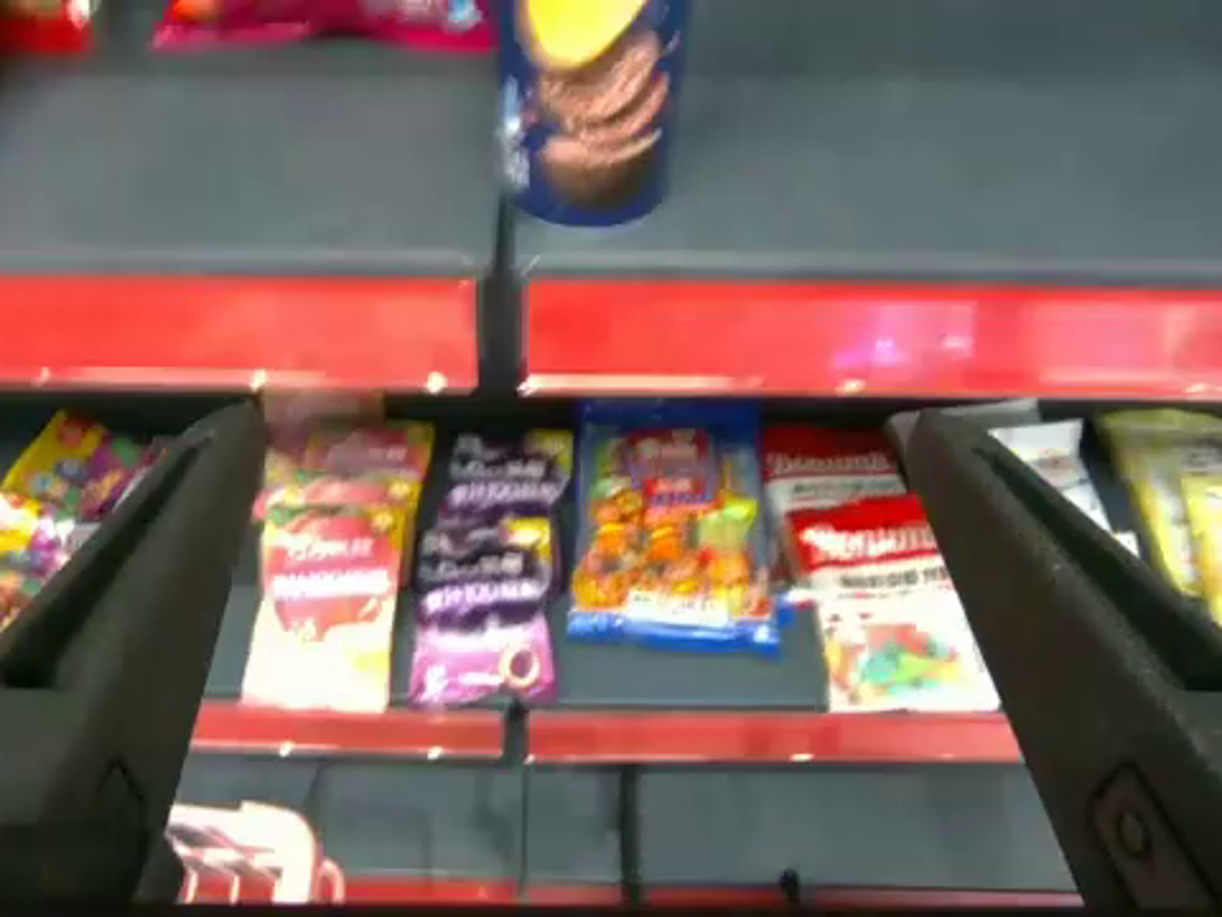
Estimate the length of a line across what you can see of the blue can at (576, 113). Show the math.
Physical size: about 5.8 cm
Endpoints: (500, 113), (670, 113)
Size in pixels = 670 - 500 = 170 px
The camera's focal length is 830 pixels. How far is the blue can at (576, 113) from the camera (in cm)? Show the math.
Distance from the camera = focal length * physical size / size in pixels = 830 * 5.8 / 170 = 28.3 cm
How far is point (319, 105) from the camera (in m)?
0.370
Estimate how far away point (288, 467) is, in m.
0.736
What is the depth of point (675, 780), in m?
0.979
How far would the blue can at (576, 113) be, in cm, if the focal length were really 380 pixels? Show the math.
Distance from the camera = focal length * physical size / size in pixels = 380 * 5.8 / 170 = 13.0 cm
